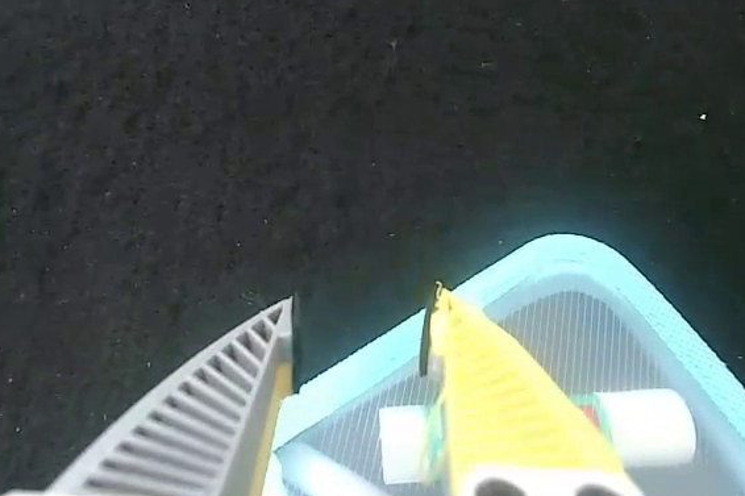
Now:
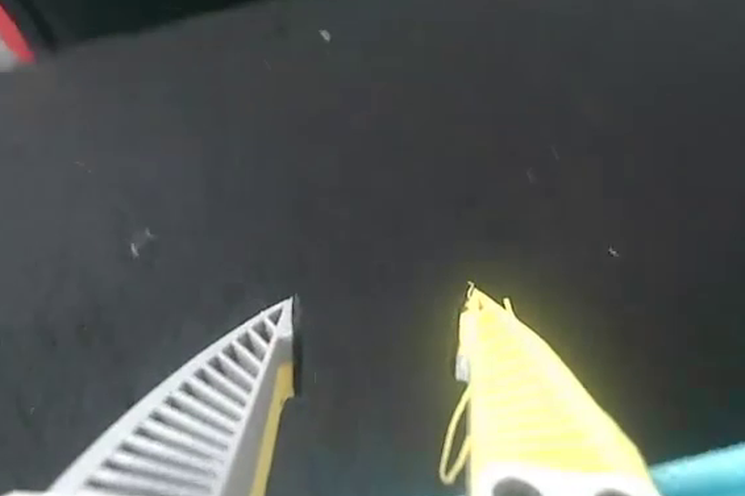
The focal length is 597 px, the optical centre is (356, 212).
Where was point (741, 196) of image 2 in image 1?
out of view
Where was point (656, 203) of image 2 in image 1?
out of view
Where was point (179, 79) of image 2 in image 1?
out of view
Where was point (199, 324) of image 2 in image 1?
[117, 109]
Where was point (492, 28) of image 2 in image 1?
out of view
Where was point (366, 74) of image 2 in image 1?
out of view
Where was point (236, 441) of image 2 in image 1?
on the gripper
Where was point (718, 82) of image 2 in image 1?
out of view
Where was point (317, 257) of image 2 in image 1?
[297, 55]
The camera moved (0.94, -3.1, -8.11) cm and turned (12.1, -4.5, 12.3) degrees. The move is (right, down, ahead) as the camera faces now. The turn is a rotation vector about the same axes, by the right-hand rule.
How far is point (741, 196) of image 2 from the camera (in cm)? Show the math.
In image 1: out of view, so can't triangulate
Depth by eye: about 29.0 cm
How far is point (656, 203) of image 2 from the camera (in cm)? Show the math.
In image 1: out of view, so can't triangulate
Depth by eye: about 29.7 cm
